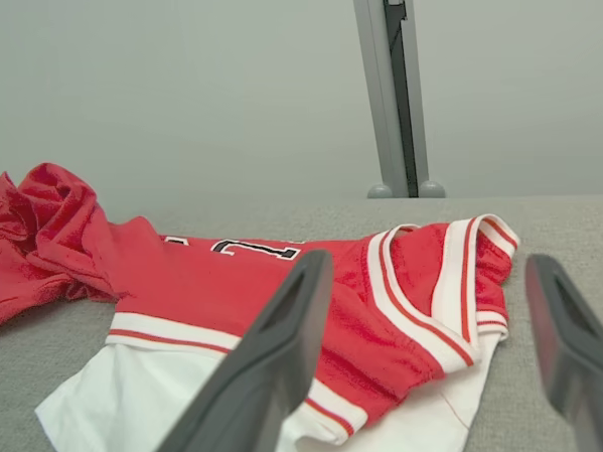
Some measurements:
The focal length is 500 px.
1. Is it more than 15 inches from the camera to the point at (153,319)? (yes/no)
No
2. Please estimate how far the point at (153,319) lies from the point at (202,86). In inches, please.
20.8 inches
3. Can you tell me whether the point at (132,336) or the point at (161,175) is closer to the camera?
The point at (132,336)
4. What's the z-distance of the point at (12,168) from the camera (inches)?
37.2 inches
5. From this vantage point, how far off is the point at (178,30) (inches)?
28.4 inches
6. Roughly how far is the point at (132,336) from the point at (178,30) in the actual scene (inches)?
21.6 inches
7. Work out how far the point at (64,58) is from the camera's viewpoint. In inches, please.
31.6 inches
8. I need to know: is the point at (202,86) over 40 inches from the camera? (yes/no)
No
